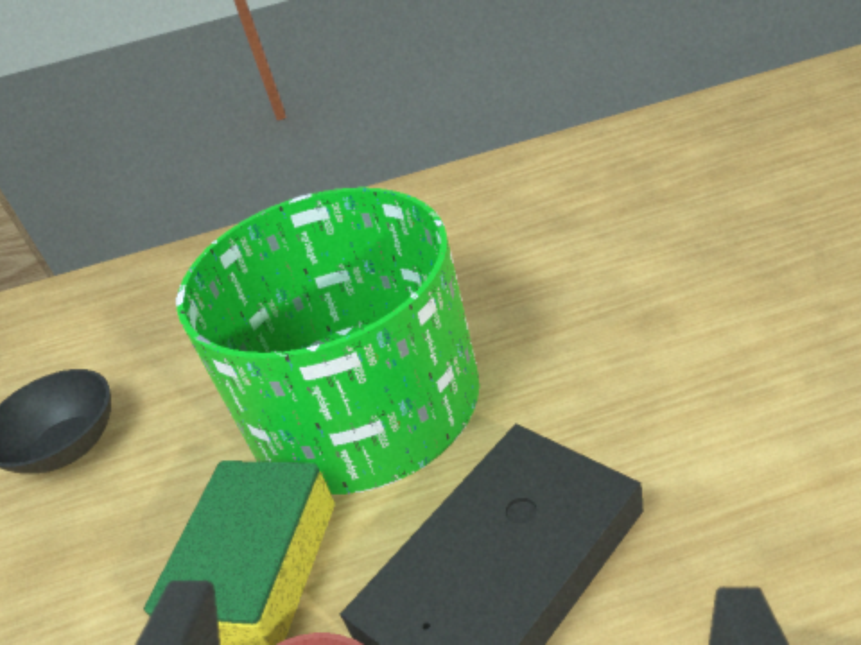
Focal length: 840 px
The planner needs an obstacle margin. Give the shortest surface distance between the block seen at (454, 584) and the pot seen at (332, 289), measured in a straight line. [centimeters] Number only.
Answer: 4.2
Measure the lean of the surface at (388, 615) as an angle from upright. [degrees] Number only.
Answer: 90
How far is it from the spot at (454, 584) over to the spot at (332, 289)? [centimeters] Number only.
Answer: 26.7
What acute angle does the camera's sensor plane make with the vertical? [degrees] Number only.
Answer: 39
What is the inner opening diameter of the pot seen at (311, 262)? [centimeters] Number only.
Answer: 16.1
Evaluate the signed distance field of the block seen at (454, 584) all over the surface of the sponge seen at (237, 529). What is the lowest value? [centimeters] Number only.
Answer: 3.7
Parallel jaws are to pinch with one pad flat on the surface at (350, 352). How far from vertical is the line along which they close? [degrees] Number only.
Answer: 90
